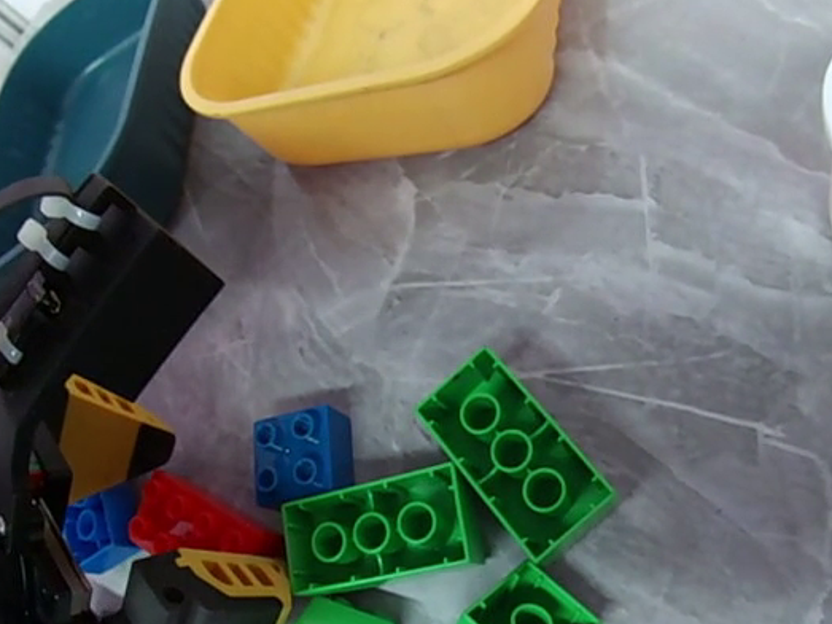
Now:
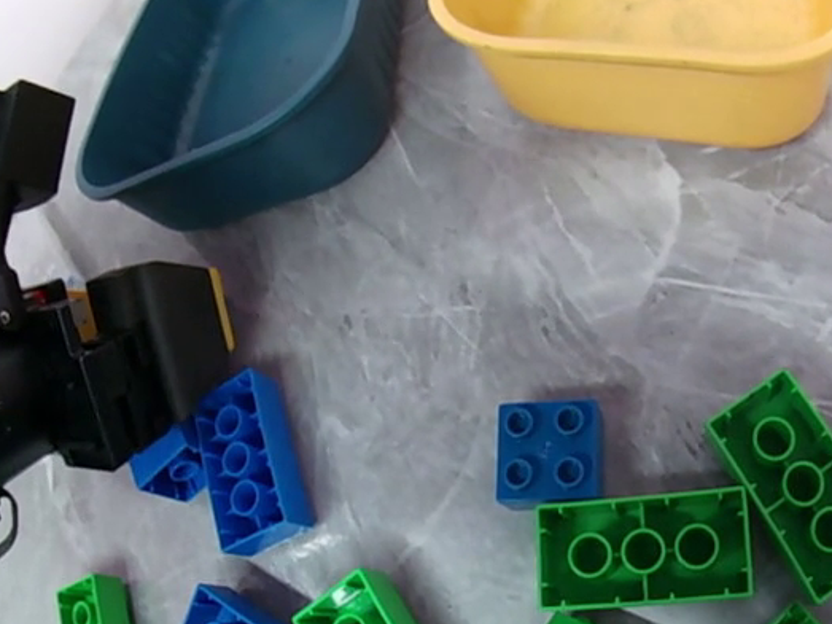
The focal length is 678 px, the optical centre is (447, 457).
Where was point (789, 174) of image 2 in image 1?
[519, 160]
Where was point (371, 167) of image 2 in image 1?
[171, 230]
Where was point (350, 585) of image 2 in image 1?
hidden
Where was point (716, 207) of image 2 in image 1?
[447, 208]
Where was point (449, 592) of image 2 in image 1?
hidden
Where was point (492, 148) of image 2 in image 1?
[262, 195]
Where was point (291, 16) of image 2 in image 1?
[117, 97]
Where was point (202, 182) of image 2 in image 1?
hidden
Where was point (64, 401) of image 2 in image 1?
moved
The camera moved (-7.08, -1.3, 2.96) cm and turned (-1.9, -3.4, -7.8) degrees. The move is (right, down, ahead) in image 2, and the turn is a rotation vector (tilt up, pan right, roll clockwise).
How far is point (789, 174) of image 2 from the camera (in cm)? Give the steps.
In image 1: (519, 160)
Lens distortion: too large to triangulate
Depth ≈ 21.3 cm
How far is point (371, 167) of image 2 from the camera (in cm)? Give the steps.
In image 1: (171, 230)
Lens distortion: too large to triangulate
Depth ≈ 28.2 cm
